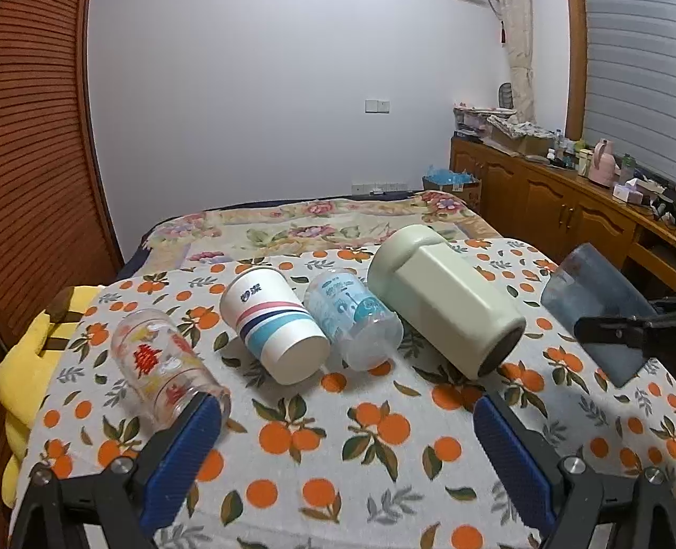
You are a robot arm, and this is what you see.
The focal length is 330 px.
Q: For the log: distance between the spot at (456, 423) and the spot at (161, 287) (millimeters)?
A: approx 375 mm
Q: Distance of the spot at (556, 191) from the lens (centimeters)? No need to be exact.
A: 135 cm, roughly.
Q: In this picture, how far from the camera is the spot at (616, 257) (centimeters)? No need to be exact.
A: The spot at (616, 257) sits about 103 cm away.
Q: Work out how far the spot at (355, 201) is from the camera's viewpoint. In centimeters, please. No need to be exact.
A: Somewhere near 149 cm.
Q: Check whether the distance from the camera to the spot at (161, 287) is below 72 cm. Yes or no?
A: yes
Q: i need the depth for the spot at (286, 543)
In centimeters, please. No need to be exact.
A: 14 cm.
